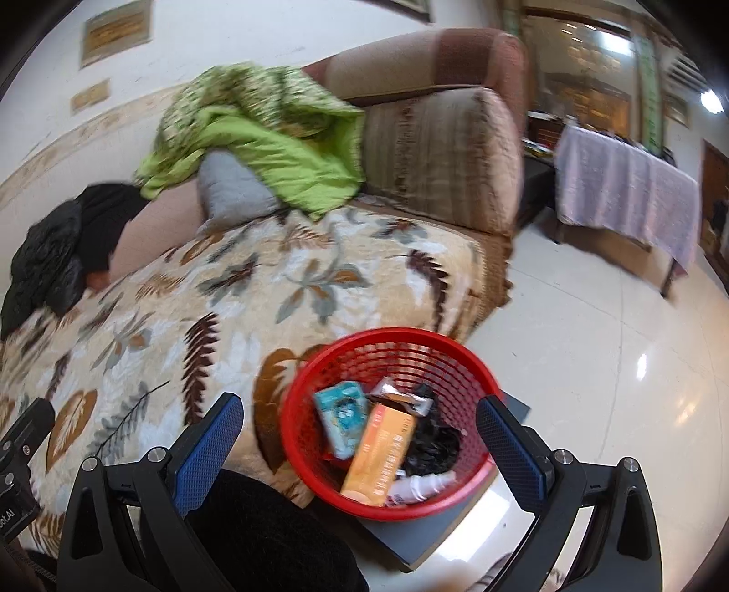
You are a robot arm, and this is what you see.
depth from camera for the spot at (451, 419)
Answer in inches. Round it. 13 inches.
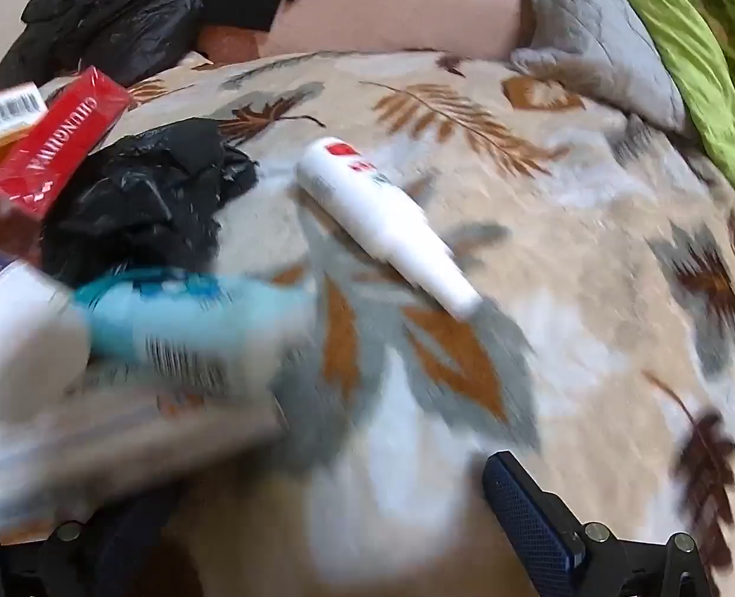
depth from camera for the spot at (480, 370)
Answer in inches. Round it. 5 inches.
